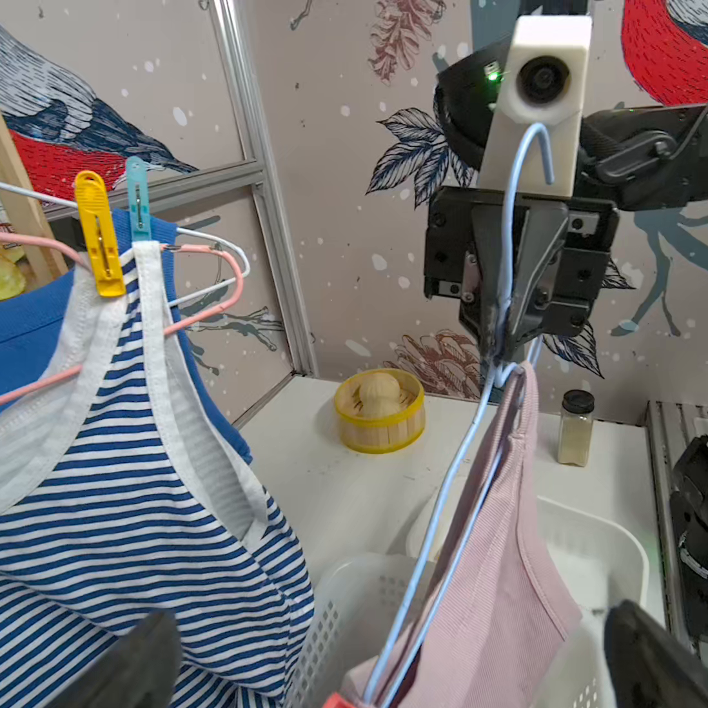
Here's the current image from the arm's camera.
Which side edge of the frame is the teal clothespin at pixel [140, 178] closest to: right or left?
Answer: left
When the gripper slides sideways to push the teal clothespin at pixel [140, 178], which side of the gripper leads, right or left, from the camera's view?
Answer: left
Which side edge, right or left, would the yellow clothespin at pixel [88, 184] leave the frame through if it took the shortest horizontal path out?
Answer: left
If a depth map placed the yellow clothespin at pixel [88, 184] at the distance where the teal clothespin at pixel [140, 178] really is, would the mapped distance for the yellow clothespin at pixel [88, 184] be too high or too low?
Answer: too high
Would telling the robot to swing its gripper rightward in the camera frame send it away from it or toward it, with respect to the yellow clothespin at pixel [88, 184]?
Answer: away from it
